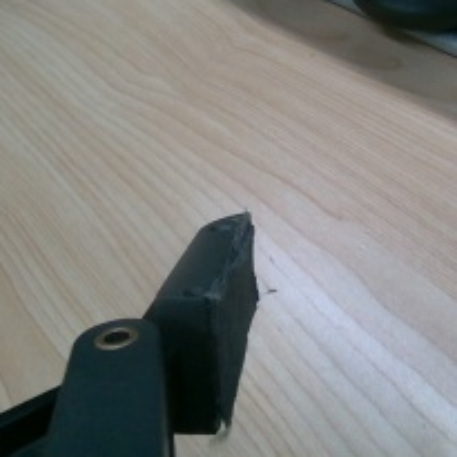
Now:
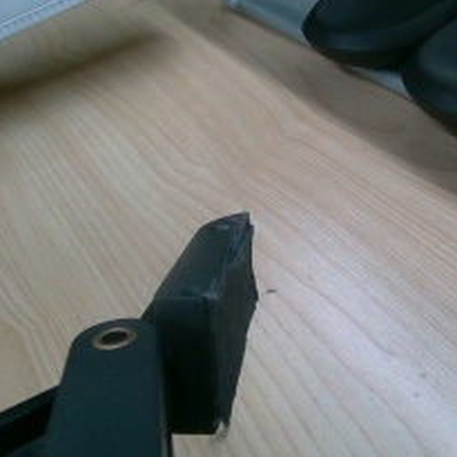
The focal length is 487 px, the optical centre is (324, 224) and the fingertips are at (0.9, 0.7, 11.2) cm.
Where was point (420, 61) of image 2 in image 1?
out of view
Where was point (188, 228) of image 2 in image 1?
[143, 129]
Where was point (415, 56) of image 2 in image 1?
out of view
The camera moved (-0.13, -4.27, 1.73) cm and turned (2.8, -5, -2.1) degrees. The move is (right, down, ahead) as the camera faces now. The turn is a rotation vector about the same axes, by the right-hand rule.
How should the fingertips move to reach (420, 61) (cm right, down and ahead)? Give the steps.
In image 1: out of view, so can't triangulate
Depth ≈ 24.5 cm
Right of the camera = (x - centre x) * depth / focal length = (420 - 324) * 24.5 / 487 = 4.8 cm
Down from the camera = (y - centre y) * depth / focal length = (61 - 224) * 24.5 / 487 = -8.2 cm
Offset = (right, down, depth) - fingertips = (4.8, -8.2, 24.5) - (0.9, 0.7, 11.2) = (3.9, -8.9, 13.3) cm
Would closing now pinch that exact spot? no
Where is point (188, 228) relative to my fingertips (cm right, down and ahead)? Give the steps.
In image 1: (143, 129)
Lens distortion: small
Without the rotation = (143, 129) rotated by (-2.8, 5, 2.1) degrees = (194, 150)
Parallax in y = 150 - 228 = -78 px
Pixels from centre = 150 - 224 = -74 px
Depth = (focal length * move down - pixels from centre * move ahead) / parallax = (487 * (-4.27) - (-74) * 1.73) / (-78) = (-2079.49 - (-128.02)) / (-78) = -1951.47 / (-78) = 25.0 cm
Right of the camera = (x - centre x) * depth / focal length = (188 - 324) * 25.0 / 487 = -7.0 cm
Down from the camera = (y - centre y) * depth / focal length = (228 - 224) * 25.0 / 487 = 0.2 cm
Offset = (right, down, depth) - fingertips = (-7.0, 0.2, 25.0) - (0.9, 0.7, 11.2) = (-7.9, -0.5, 13.8) cm
Would closing now pinch that exact spot? no
